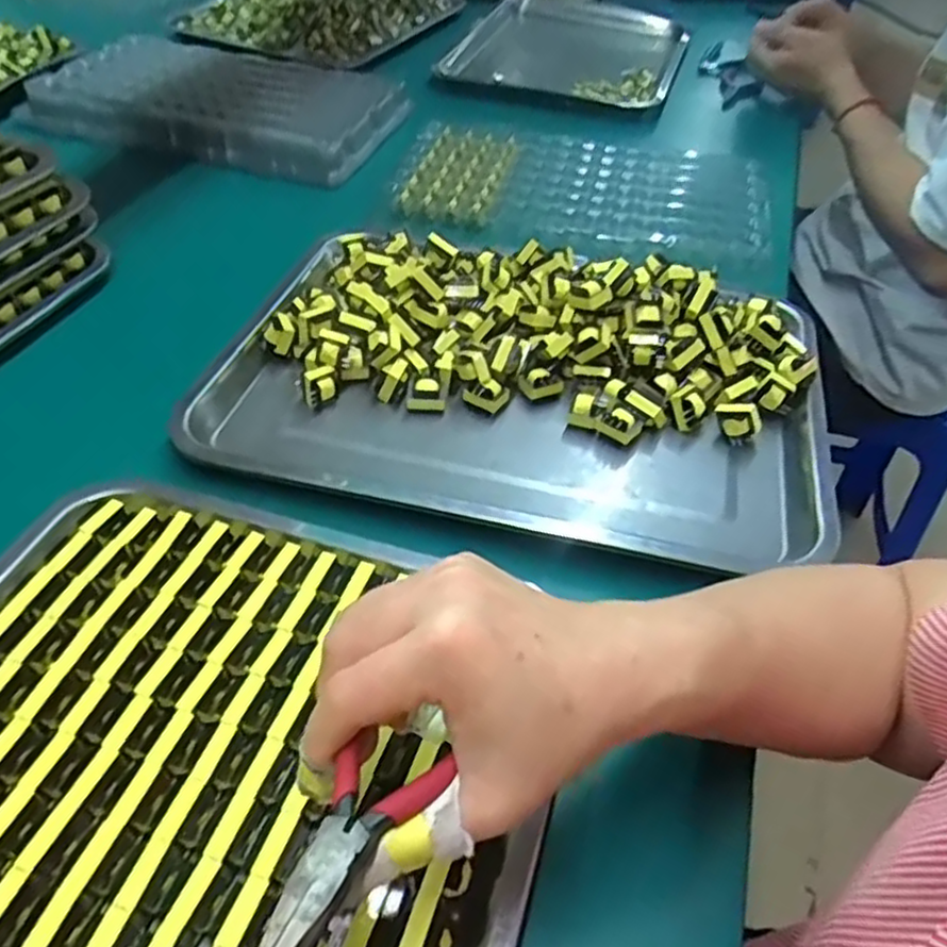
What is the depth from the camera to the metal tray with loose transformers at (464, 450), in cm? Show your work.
Edge pixels: (177, 404), (839, 539)
Actual span parallel to the image plane ≈ 44.9 cm
Span in the image = √((839 - 177)² + (539 - 404)²) = 676 px
Focal length ≈ 770 px
Distance from the camera = focal length × actual span / span in the image = 770 × 44.9 / 676 = 51.1 cm
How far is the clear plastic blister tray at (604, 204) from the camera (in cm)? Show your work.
Edge pixels: (402, 168), (771, 221)
Actual span parallel to the image plane ≈ 35.8 cm
Span in the image = √((771 - 402)² + (221 - 168)²) = 373 px
Distance from the camera = focal length × actual span / span in the image = 770 × 35.8 / 373 = 73.9 cm
